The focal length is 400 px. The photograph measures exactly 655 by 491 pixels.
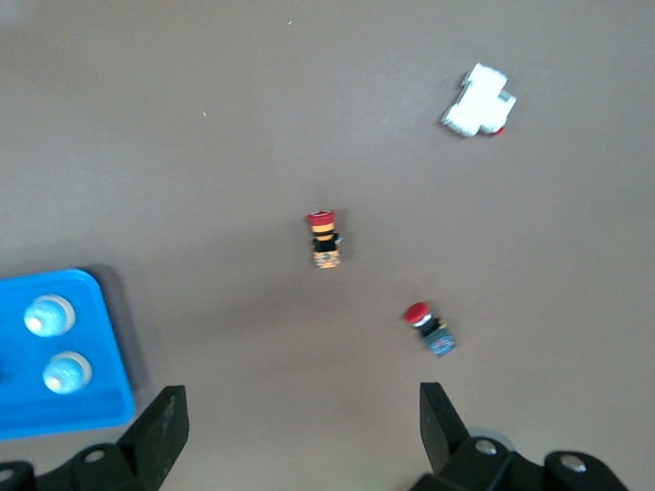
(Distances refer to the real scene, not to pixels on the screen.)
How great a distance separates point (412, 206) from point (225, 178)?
0.269m

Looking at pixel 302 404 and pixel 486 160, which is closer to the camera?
pixel 486 160

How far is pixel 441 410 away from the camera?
0.125 m

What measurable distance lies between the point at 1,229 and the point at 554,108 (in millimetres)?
819

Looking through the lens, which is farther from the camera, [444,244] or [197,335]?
[197,335]

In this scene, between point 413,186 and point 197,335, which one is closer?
point 413,186

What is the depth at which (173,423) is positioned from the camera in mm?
135

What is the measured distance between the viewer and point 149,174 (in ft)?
1.873

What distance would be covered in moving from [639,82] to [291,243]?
507mm

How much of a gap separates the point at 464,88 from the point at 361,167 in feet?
0.551

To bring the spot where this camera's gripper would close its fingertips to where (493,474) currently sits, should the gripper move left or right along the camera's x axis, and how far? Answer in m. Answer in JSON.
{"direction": "right", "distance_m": 0.050}

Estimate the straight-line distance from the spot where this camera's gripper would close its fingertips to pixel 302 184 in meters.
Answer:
0.425

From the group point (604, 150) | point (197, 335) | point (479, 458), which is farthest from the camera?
point (197, 335)

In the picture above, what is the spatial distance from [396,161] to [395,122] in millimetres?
52

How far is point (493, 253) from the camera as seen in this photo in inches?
22.28

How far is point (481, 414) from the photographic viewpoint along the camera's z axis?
621mm

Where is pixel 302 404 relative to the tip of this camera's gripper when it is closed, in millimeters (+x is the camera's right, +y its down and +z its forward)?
(-33, 194, 471)

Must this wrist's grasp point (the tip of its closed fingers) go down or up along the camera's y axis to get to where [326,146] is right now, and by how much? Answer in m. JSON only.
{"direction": "up", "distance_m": 0.199}

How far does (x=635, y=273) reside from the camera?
1.836 ft

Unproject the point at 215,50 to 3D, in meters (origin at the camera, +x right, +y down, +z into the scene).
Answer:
(-0.154, -0.265, 0.530)

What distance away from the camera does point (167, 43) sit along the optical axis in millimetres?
531

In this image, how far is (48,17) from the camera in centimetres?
53.3

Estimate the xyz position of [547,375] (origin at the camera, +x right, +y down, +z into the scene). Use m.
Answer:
(0.332, 0.197, 0.601)

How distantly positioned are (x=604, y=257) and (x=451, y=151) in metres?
0.267

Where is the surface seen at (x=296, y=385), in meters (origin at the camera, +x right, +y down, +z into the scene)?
(-0.053, 0.220, 0.629)

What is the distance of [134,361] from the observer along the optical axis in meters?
0.637

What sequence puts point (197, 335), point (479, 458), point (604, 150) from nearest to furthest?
1. point (479, 458)
2. point (604, 150)
3. point (197, 335)
